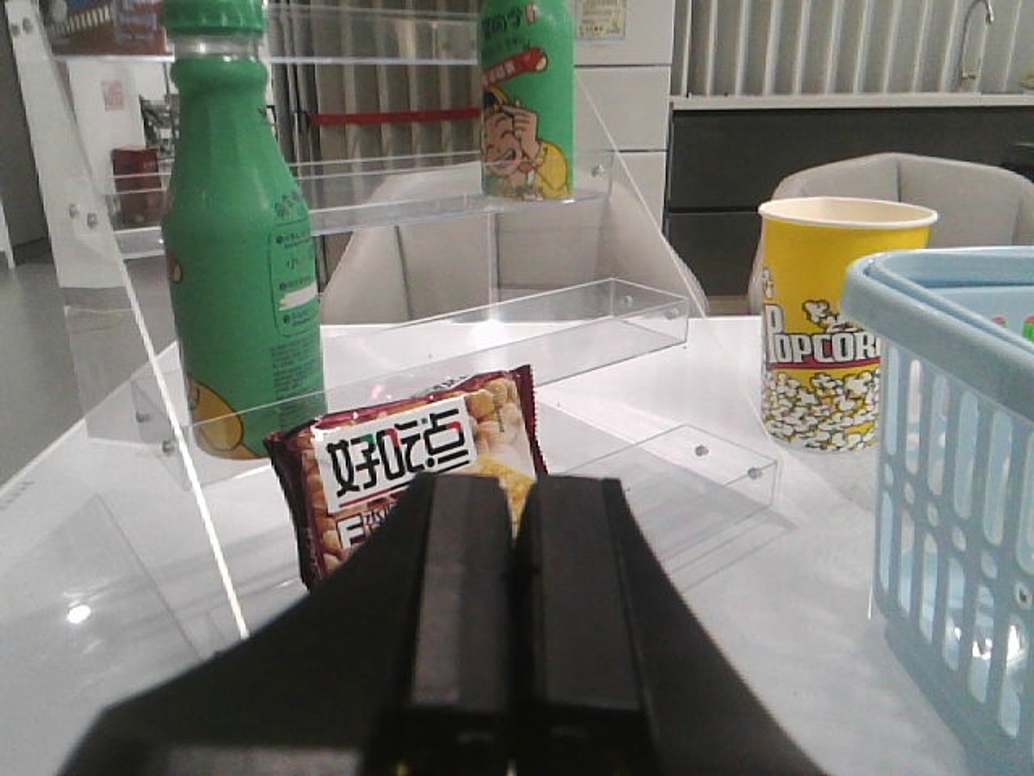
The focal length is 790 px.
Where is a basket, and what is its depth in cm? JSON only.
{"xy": [949, 311], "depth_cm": 29.9}
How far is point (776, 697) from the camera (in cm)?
36.7
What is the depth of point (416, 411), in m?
0.37
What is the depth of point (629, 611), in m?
0.08
